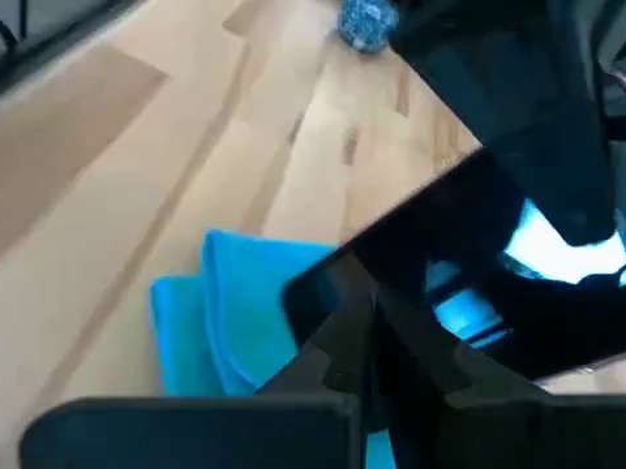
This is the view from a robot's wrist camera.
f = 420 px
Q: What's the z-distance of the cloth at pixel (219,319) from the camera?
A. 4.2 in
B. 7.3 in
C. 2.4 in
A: B
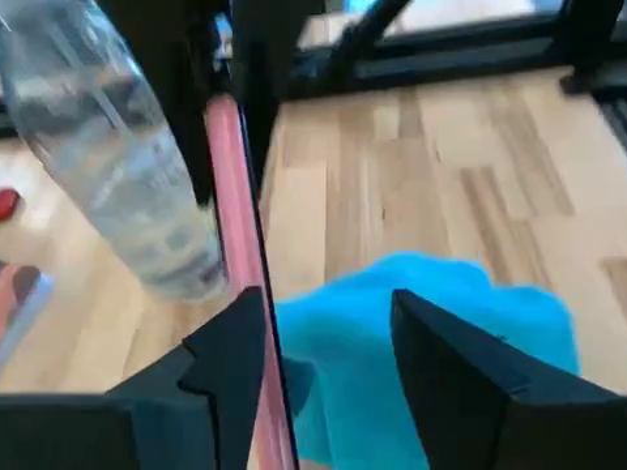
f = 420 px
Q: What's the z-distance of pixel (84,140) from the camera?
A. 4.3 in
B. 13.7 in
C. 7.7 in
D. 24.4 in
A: C
